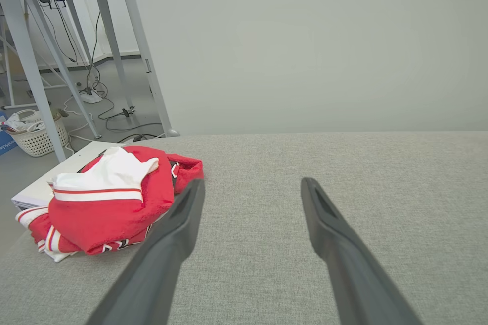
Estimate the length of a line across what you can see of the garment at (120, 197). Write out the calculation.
Real size: about 21.9 cm
Opposite edges: (35, 241), (195, 159)
Size in pixels = sqrt((195 - 35)^2 + (241 - 159)^2) = 180 px
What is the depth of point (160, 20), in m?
0.56
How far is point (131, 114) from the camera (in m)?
1.53
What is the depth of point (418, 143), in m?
0.39
